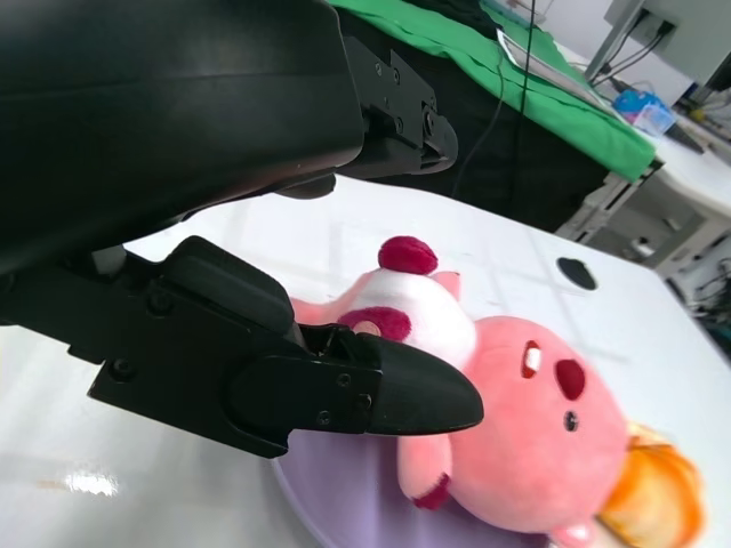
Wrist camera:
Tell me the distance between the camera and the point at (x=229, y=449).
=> around 0.252 m
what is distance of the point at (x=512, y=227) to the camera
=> around 0.601 m
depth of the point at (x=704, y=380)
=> around 0.519 m
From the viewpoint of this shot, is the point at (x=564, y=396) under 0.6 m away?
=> yes
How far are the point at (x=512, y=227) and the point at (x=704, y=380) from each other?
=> around 0.284 m
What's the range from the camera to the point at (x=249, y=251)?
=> around 0.374 m
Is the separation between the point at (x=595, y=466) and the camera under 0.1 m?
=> no
